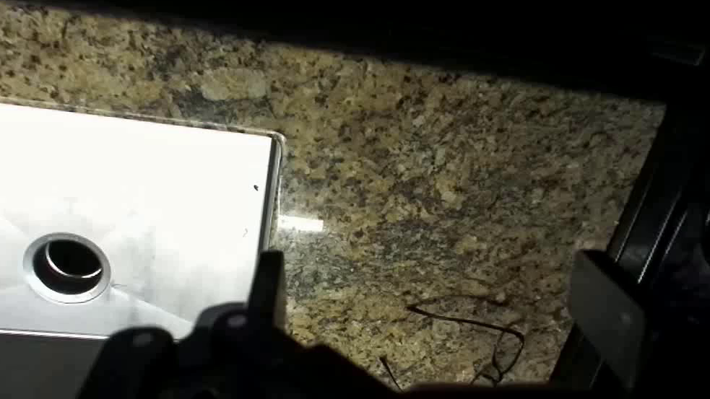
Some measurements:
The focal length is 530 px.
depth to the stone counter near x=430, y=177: 57 cm
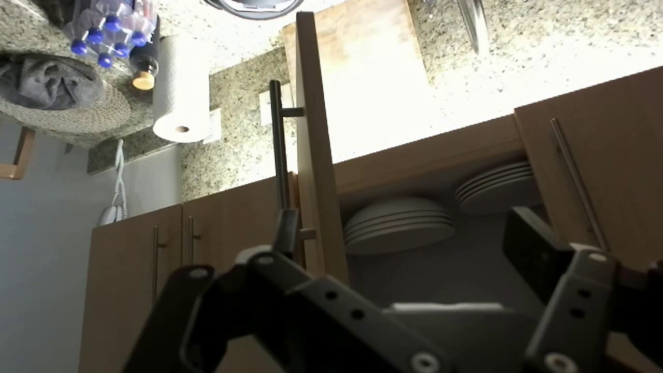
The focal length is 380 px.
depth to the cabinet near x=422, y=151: 66 cm
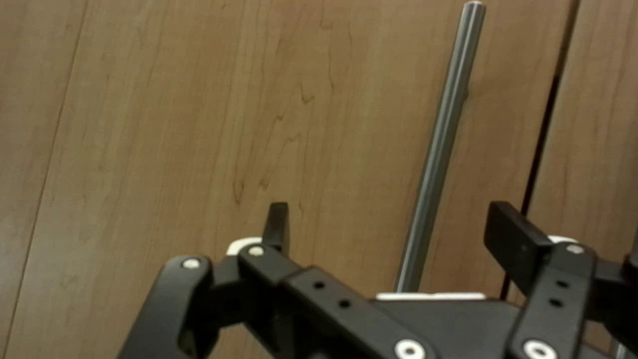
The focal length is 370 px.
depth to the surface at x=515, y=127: 19 cm
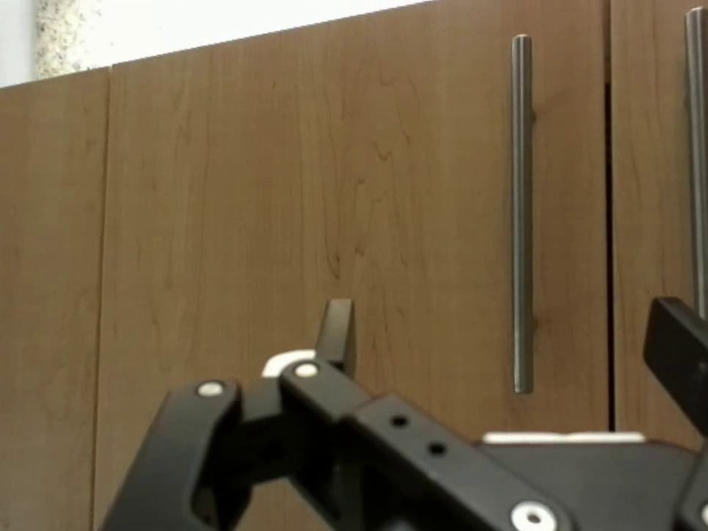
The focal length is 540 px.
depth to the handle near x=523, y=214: 30 cm
